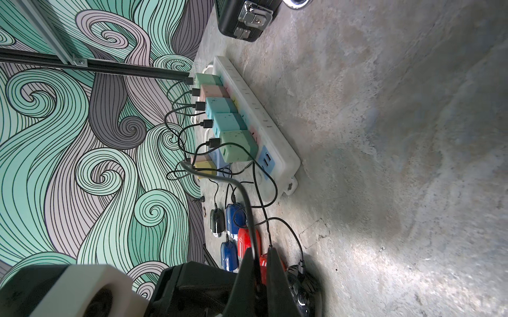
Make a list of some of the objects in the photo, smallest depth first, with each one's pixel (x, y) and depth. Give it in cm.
- white power strip: [277, 157]; 21.8 cm
- black case: [228, 12]; 22.7 cm
- green charger cube: [230, 153]; 23.2 cm
- blue charger cube: [225, 122]; 26.7 cm
- blue charger cube: [214, 105]; 28.3 cm
- pink charger cube: [206, 91]; 30.5 cm
- red toy car: [244, 242]; 32.2 cm
- green charger cube: [200, 79]; 32.6 cm
- blue charger cube: [216, 156]; 43.0 cm

